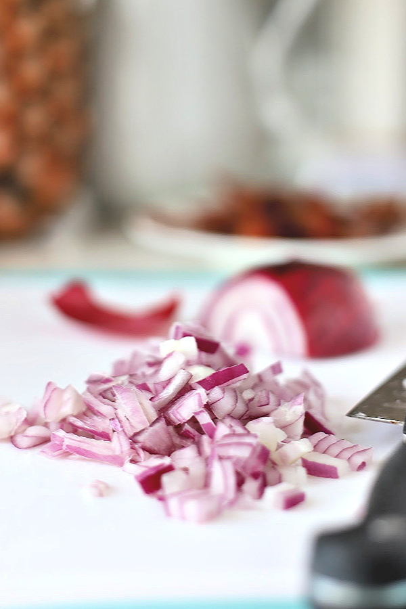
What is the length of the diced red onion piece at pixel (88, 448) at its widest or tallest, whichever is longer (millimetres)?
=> 24 millimeters
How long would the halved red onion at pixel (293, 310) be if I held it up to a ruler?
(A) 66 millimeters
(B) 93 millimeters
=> A
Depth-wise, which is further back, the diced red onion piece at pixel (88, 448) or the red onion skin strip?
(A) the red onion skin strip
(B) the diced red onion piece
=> A
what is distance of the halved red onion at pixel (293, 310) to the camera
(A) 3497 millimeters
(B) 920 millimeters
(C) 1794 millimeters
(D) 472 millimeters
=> D
